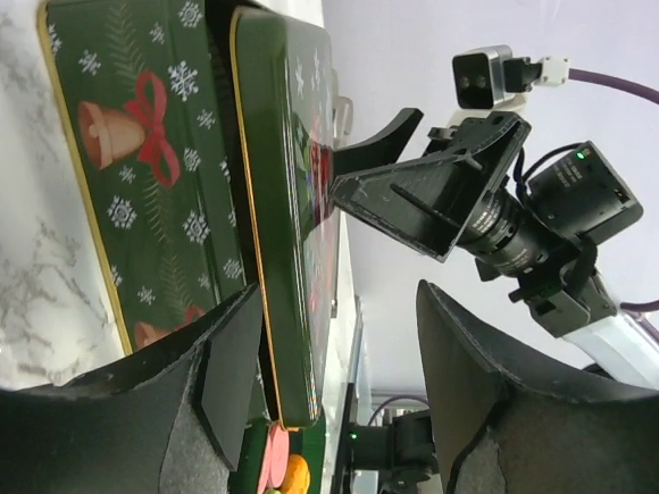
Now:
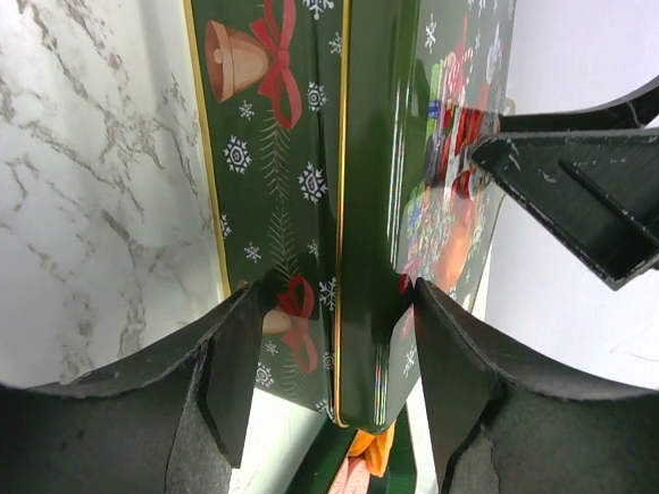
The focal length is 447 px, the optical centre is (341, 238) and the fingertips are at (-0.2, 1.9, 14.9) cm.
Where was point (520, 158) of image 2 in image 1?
[366, 189]
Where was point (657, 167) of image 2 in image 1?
[442, 178]
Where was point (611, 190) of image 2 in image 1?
[423, 198]
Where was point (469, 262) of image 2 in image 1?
[334, 270]
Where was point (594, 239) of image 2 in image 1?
[420, 232]
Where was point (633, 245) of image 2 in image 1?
[442, 230]
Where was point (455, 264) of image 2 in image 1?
[329, 276]
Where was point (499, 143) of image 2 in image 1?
[351, 181]
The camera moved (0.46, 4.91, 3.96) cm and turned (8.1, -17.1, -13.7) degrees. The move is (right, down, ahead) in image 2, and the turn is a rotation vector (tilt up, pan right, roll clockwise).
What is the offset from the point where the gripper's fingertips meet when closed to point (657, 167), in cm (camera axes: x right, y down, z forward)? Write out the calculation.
Match in image 1: (442, 178)
Lens distortion: small
Corrected for the turn = (442, 178) rotated by (-8.1, 17.1, 13.7) degrees = (601, 284)
Parallax in y = 284 - 167 = 117 px
Pixels from centre = 284 - 238 = 46 px
Depth = (focal length * move down - pixels from centre * move ahead) / parallax = (447 * 4.91 - 46 * 3.96) / 117 = (2194.77 - 182.16) / 117 = 2012.61 / 117 = 17.2 cm
Right of the camera: about 12.3 cm
Down from the camera: about -2.8 cm
Offset = (right, down, depth) - fingertips = (12.3, -2.8, 17.2) - (-0.2, 1.9, 14.9) = (12.5, -4.7, 2.3) cm
Between the fingers? no
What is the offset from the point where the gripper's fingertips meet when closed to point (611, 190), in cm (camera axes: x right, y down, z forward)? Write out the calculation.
Match in image 1: (423, 198)
Lens distortion: small
Corrected for the turn = (423, 198) rotated by (-8.1, 17.1, 13.7) degrees = (573, 300)
Parallax in y = 300 - 190 = 110 px
Pixels from centre = 300 - 238 = 62 px
Depth = (focal length * move down - pixels from centre * move ahead) / parallax = (447 * 4.91 - 62 * 3.96) / 110 = (2194.77 - 245.52) / 110 = 1949.25 / 110 = 17.7 cm
Right of the camera: about 10.9 cm
Down from the camera: about -1.9 cm
Offset = (right, down, depth) - fingertips = (10.9, -1.9, 17.7) - (-0.2, 1.9, 14.9) = (11.1, -3.8, 2.8) cm
Between the fingers? no
